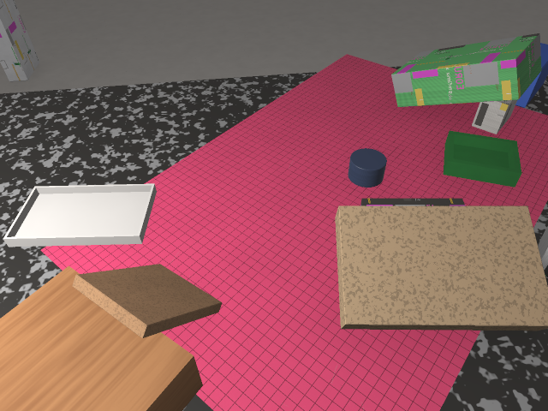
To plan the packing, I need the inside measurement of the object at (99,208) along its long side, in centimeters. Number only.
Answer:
12.1
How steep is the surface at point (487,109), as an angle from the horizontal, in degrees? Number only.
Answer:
90
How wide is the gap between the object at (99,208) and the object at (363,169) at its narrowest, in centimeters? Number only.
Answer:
20.7
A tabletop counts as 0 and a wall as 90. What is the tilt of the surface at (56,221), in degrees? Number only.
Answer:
0
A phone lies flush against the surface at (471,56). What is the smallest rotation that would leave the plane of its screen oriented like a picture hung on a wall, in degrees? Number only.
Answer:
66
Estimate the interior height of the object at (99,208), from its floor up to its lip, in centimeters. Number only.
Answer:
0.9
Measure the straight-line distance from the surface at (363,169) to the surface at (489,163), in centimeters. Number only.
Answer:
14.9
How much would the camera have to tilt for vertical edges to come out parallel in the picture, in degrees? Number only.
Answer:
44
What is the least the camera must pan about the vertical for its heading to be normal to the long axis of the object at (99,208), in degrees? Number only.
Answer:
1
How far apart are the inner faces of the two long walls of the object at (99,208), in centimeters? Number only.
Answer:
6.9
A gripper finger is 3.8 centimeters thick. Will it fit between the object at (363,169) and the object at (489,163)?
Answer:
yep
